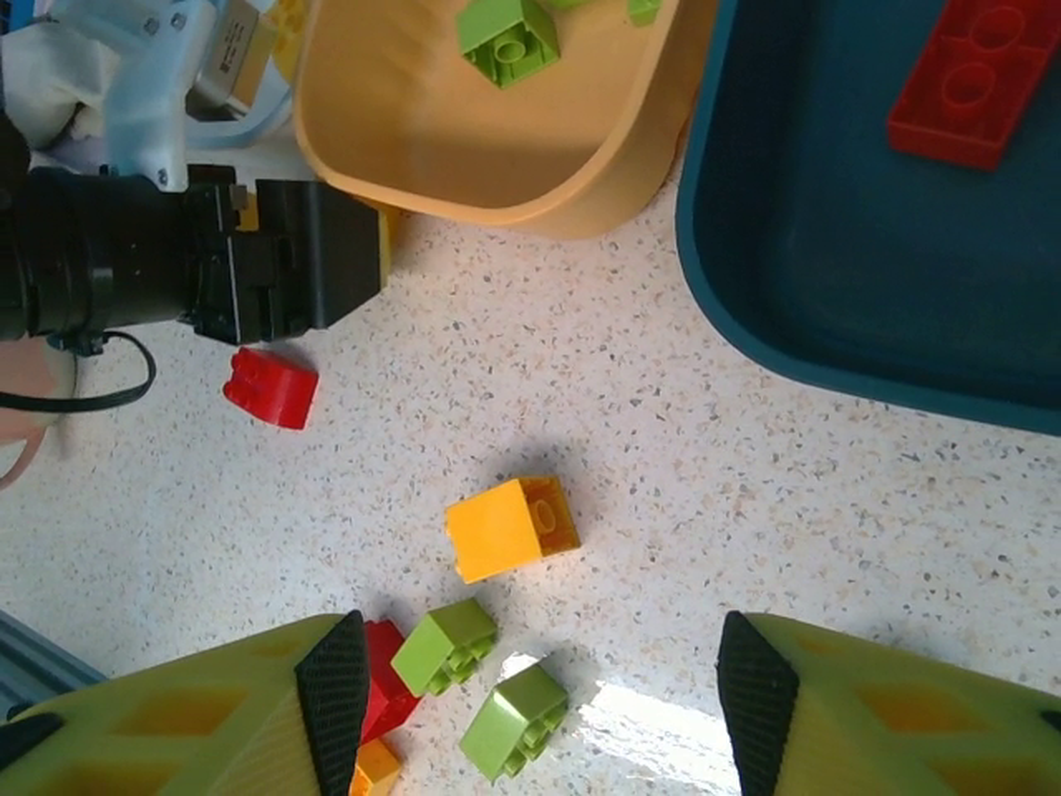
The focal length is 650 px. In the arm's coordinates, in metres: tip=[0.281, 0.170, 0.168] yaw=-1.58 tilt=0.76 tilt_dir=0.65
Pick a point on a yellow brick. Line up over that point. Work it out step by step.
Yellow brick: pixel (511, 528)
Going straight down, the gripper lands at: (767, 546)
Gap right in the picture ~ -0.087 m
Gap up in the picture ~ 0.007 m
Picture right, in the arm's axes = (cos(yaw), sin(yaw)) = (cos(-1.58), sin(-1.58)) = (-0.009, -1.000)
Picture up, in the arm's axes = (-sin(yaw), cos(yaw)) = (1.000, -0.009)
Move = gap right * picture right + gap up * picture up = -0.087 * (-0.009, -1.000) + 0.007 * (1.000, -0.009) = (0.008, 0.087) m
Goal = tip + move = (0.281, 0.170) + (0.008, 0.087) = (0.289, 0.257) m
Length of the move = sqrt(0.008**2 + 0.087**2) = 0.087 m
Lined up already (within 0.02 m)? 0.087 >= 0.02, so no
